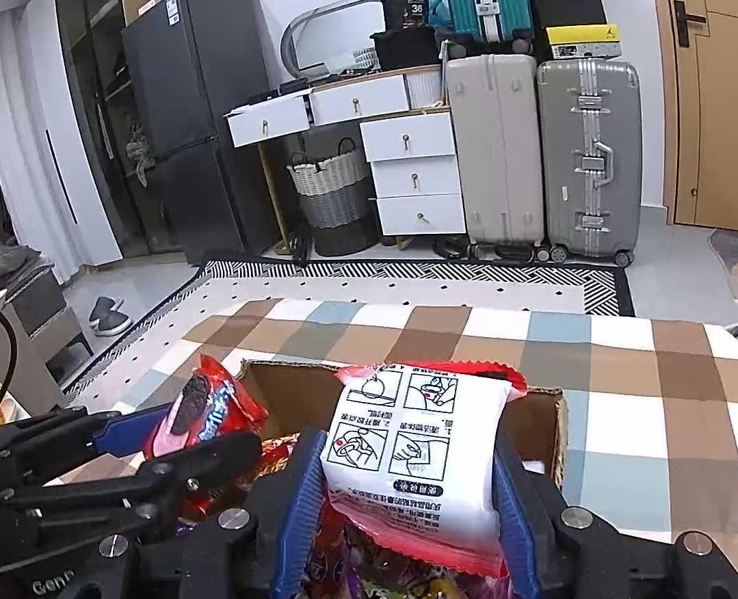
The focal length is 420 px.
<question>Estimate how far from the lens the white sachet near (418, 446) is. Round it.</question>
<answer>Approx. 0.1 m.</answer>
<question>the camera and the spot at pixel (159, 422) less than 0.3 m apart? Answer yes or no.</question>
<answer>Yes.</answer>
<question>Check if the spot at pixel (332, 446) is closer to camera than the spot at pixel (241, 198). Answer yes or no.</question>
<answer>Yes.</answer>
<question>Not the pixel distance, the real one: how far is the white sachet near (418, 446) from the spot at pixel (231, 33)? Round it.</question>
<answer>Approx. 2.6 m.</answer>
<question>If I'm looking through this camera, how far away is the spot at pixel (594, 249)? Round it.</question>
<answer>Approx. 1.6 m.</answer>
<question>what depth is the spot at pixel (231, 33) at
Round it.</question>
<answer>Approx. 2.0 m.</answer>
